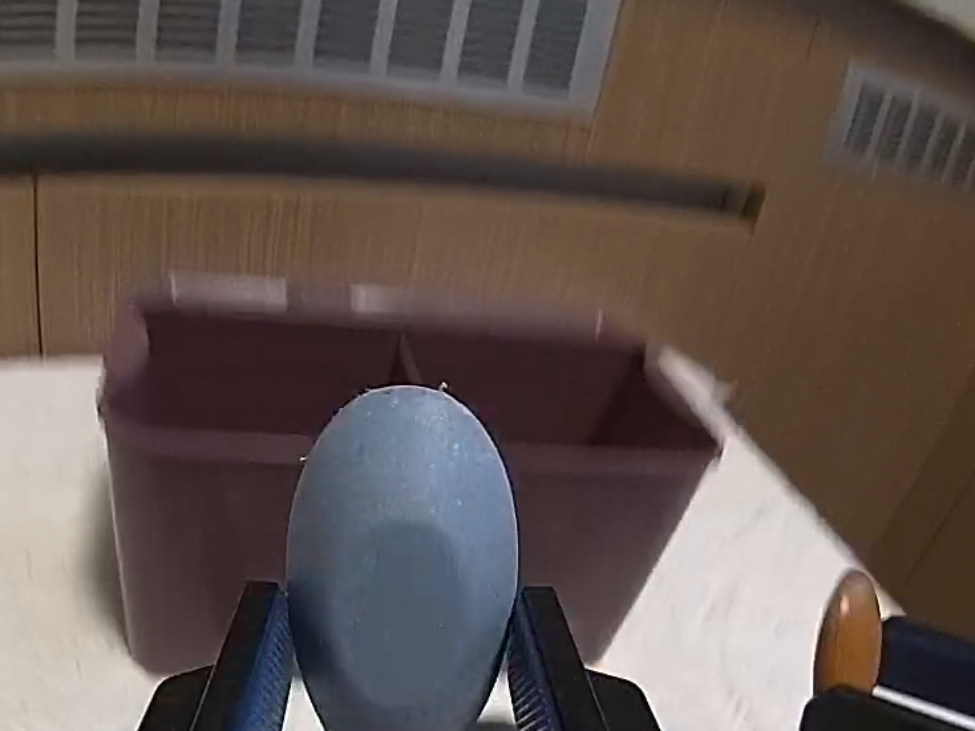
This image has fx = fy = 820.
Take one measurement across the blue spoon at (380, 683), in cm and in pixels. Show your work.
Actual size ≈ 2.8 cm
Opposite edges: (304, 683), (493, 683)
Apparent size = 493 − 304 = 189 px
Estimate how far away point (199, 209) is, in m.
0.385
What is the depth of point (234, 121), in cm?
36.4
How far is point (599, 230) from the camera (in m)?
0.460
